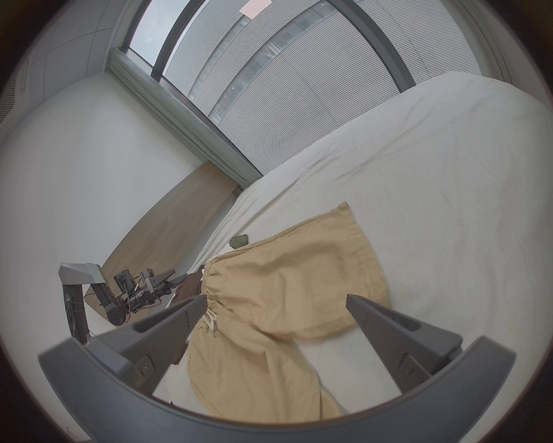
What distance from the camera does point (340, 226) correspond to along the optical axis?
28.3cm

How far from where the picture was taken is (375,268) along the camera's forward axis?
177 mm

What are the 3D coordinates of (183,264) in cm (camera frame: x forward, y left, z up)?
(92.0, 64.4, -29.7)

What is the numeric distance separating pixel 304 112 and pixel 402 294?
3.934ft

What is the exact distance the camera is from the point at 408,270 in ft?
0.471

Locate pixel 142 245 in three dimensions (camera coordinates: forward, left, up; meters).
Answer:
(0.758, 0.859, -0.152)

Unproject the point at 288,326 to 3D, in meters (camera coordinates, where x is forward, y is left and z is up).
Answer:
(0.199, -0.019, -0.158)

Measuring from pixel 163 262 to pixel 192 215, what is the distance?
1.358 ft

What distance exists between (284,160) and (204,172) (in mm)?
735

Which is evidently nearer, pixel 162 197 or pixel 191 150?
pixel 162 197

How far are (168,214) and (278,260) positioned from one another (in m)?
1.007

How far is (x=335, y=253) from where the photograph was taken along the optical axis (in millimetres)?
243

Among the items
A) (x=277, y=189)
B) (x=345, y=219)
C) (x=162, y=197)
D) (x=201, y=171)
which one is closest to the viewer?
(x=345, y=219)

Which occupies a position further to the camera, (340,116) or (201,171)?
(201,171)

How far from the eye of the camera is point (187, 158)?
4.121ft

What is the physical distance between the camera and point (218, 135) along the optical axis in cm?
115.0

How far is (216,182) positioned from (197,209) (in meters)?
0.338

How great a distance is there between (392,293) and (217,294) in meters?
0.378

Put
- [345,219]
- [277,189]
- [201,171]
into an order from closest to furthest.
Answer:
[345,219], [277,189], [201,171]

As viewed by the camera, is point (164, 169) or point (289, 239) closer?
point (289, 239)

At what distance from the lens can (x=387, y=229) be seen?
203 mm

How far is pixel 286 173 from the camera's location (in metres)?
0.834

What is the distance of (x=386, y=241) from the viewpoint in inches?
7.57
